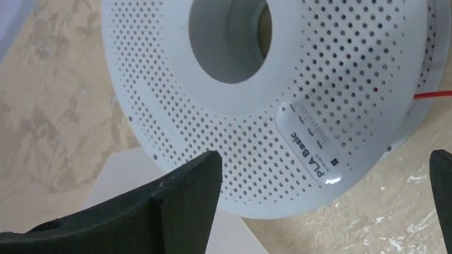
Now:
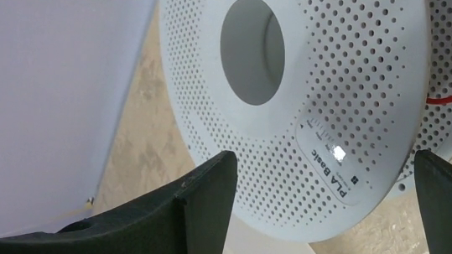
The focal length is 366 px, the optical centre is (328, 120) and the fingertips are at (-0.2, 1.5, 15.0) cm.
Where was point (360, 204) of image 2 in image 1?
[337, 184]
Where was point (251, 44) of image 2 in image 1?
[218, 18]
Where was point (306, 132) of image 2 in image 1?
[287, 115]
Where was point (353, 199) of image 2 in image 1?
[330, 180]
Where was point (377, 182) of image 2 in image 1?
[358, 165]
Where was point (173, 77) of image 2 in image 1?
[116, 41]
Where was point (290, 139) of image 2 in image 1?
[267, 120]
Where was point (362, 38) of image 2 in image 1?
[361, 36]
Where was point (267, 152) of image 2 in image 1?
[238, 131]
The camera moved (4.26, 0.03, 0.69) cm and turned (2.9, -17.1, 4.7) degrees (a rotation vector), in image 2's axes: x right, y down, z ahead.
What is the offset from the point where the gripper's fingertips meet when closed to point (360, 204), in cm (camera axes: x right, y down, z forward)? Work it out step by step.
Same point in image 1: (337, 184)
Lens distortion: small
Without the rotation = (337, 184) rotated by (-2.9, 17.1, -4.7) degrees = (458, 202)
Disparity in x = 458 − 360 = 98 px
Pixels from centre = 458 − 328 = 130 px
Depth = (focal length × move right − pixels from centre × move ahead) ÷ disparity = (366 × 4.26 − 130 × 0.69) ÷ 98 = (1559.16 − 89.7) ÷ 98 = 1469.46 ÷ 98 = 15.0 cm
Right of the camera = (x − centre x) × depth ÷ focal length = (360 − 328) × 15.0 ÷ 366 = 1.3 cm
Down from the camera = (y − centre y) × depth ÷ focal length = (204 − 120) × 15.0 ÷ 366 = 3.4 cm
From the fingertips = (right, down, depth) − fingertips = (1.3, 3.4, 15.0) − (-0.2, 1.5, 15.0) = (1.5, 1.9, 0.0) cm
Would closing now pinch that exact spot? maybe
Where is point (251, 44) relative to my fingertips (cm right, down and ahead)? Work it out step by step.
Same point in image 1: (218, 18)
Lens distortion: small
Without the rotation = (218, 18) rotated by (-2.9, 17.1, -4.7) degrees = (324, 46)
Disparity in x = 324 − 251 = 73 px
Pixels from centre = 324 − 328 = -4 px
Depth = (focal length × move right − pixels from centre × move ahead) ÷ disparity = (366 × 4.26 − (-4) × 0.69) ÷ 73 = (1559.16 − (-2.76)) ÷ 73 = 1561.92 ÷ 73 = 21.4 cm
Right of the camera = (x − centre x) × depth ÷ focal length = (251 − 328) × 21.4 ÷ 366 = -4.5 cm
Down from the camera = (y − centre y) × depth ÷ focal length = (44 − 120) × 21.4 ÷ 366 = -4.4 cm
From the fingertips = (right, down, depth) − fingertips = (-4.5, -4.4, 21.4) − (-0.2, 1.5, 15.0) = (-4.3, -5.9, 6.4) cm
Would closing now pinch that exact spot? no
